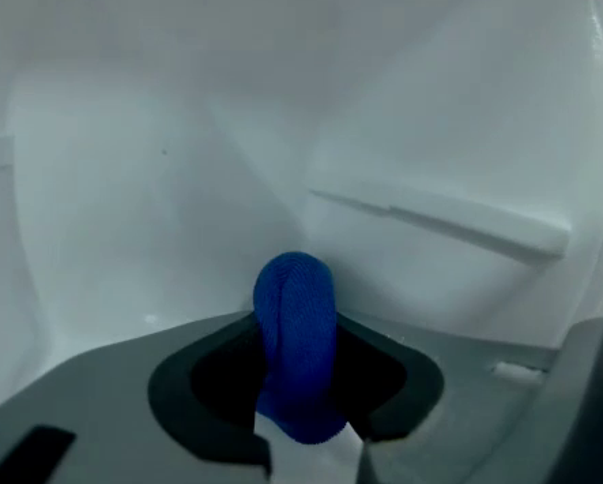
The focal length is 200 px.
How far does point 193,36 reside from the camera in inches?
2.71

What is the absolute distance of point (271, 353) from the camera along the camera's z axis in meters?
0.097

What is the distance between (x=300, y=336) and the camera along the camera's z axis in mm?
95

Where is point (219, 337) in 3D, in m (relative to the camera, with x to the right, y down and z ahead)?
(-0.032, 0.040, 0.079)

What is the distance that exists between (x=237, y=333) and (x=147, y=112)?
0.387ft

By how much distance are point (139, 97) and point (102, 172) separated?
4.5 cm

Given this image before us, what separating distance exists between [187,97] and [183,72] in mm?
14

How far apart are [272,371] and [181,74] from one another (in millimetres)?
163

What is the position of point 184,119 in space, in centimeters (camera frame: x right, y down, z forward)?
(-6.4, -6.4, 8.8)

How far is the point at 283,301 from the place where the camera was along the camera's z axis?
0.099 m

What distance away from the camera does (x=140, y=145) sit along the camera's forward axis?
8.3cm

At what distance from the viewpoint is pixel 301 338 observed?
0.312 ft

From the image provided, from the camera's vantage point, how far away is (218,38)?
0.245 feet

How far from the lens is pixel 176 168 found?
0.316 feet

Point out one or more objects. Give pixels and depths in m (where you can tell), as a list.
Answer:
- white inner walls [172,128]: 0.087 m
- side ledge [445,216]
- folded blue cloth [297,318]: 0.097 m
